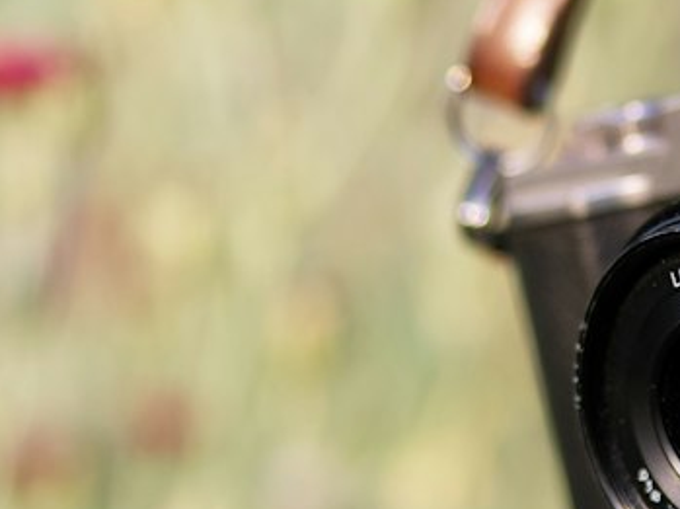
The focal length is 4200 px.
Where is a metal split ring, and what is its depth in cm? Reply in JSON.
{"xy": [493, 151], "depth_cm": 64.1}
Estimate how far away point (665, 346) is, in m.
0.567
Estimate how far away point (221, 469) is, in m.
0.816
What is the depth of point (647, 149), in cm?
62.1
